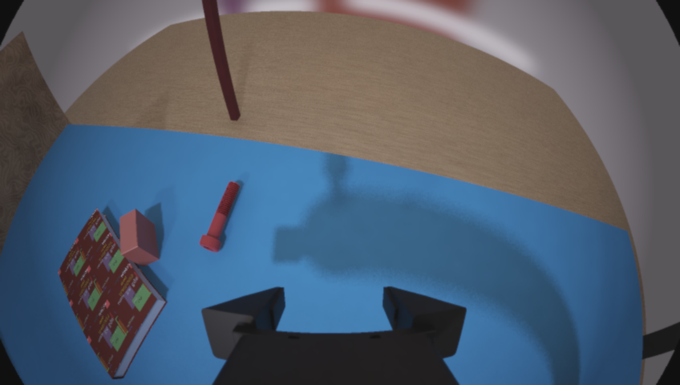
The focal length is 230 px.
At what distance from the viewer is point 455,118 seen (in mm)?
1732

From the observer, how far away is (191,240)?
0.234m

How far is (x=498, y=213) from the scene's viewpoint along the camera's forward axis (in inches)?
11.49

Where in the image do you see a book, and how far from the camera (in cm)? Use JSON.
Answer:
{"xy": [115, 293], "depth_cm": 16.0}

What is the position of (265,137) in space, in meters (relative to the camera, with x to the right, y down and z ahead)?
(-0.485, -0.355, 1.407)

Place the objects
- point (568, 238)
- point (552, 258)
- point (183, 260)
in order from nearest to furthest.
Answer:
point (183, 260) < point (552, 258) < point (568, 238)

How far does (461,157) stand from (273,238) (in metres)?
1.576

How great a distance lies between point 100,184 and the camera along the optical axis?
0.836 ft

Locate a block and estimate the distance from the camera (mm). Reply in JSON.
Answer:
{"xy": [138, 238], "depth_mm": 182}

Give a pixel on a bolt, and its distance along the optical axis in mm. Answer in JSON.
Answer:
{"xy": [220, 219], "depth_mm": 233}

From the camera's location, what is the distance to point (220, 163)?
0.978 ft

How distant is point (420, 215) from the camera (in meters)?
0.280

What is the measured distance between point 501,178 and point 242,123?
6.313ft

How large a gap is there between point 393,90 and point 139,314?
2.094 metres

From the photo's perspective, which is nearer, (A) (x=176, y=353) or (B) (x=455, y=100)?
(A) (x=176, y=353)

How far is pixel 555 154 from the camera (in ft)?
5.703

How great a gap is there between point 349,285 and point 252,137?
1.388 metres

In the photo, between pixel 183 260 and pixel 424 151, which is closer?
pixel 183 260

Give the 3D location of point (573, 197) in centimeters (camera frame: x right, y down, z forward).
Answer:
(230.0, 5.1, 142.7)

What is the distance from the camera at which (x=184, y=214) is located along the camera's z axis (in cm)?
25.0
